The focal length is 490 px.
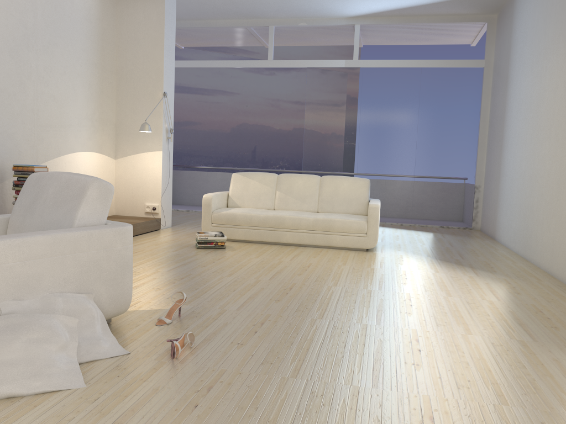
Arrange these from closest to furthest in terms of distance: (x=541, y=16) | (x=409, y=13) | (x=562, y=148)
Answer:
1. (x=562, y=148)
2. (x=541, y=16)
3. (x=409, y=13)

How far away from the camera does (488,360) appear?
250 cm

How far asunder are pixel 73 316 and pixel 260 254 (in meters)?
2.95

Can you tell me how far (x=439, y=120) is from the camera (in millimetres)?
8412

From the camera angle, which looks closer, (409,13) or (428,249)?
(428,249)

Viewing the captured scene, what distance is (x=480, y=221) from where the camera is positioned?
8.37 metres

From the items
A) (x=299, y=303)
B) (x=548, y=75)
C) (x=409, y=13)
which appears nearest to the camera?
(x=299, y=303)

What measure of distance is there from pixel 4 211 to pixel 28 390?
11.7 ft

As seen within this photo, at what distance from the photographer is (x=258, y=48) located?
47.6ft

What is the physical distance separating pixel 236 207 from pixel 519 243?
353 centimetres

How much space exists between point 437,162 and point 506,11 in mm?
2528

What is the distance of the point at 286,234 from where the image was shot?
5.87 meters

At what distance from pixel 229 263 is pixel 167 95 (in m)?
3.14

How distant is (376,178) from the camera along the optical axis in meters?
8.71

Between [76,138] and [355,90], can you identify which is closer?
[76,138]

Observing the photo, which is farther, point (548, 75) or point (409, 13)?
point (409, 13)

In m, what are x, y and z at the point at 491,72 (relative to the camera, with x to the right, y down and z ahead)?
(3.46, -2.33, 8.16)

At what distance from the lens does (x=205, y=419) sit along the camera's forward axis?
181 cm

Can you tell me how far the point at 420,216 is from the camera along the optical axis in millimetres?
8610

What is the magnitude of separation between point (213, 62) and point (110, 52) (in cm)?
280

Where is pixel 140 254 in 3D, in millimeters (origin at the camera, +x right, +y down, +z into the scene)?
(-1449, 429, 4970)

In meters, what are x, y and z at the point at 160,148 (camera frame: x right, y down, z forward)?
(-1.68, -0.88, 6.72)

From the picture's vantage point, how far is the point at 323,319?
3.06m
